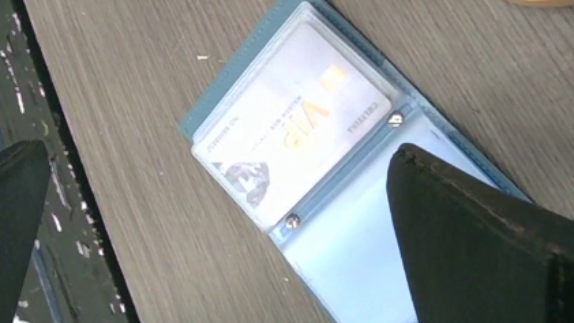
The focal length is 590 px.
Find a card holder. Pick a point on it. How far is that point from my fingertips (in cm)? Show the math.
Where the fingertips would meet: pixel (212, 155), depth ≈ 14.9 cm
Card holder: pixel (330, 229), depth ≈ 26.9 cm
Ahead = object depth - fingertip depth = 26.9 - 14.9 = 12.0 cm
Right of the fingertips ≈ 5.1 cm
Down from the fingertips ≈ 4.9 cm
Distance = √(ahead² + right² + down²) = √(12.0² + 5.1² + 4.9²) = 13.9 cm
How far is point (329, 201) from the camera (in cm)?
26.9
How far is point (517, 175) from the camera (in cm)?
23.3
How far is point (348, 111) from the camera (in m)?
0.26
